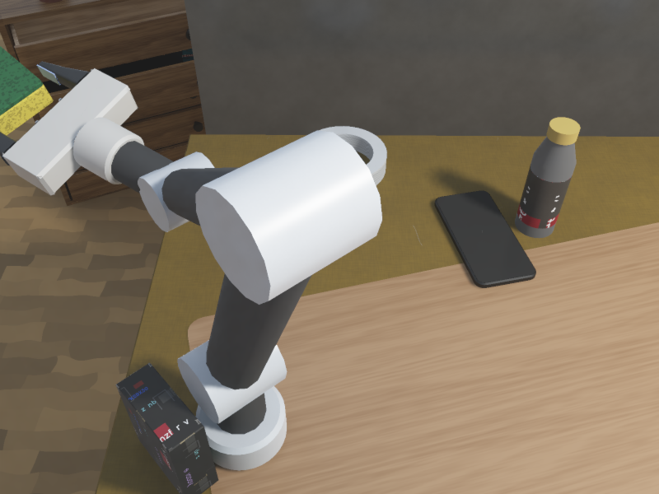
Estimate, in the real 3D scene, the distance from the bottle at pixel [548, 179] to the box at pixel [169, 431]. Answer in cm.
45.0 cm
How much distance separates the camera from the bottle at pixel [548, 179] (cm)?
68.0 cm
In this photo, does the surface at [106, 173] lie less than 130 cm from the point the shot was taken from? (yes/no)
Yes
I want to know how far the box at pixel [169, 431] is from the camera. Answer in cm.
47.2 cm
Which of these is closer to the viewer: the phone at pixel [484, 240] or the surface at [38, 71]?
The phone at pixel [484, 240]
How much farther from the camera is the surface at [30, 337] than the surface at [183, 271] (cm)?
79.3 cm
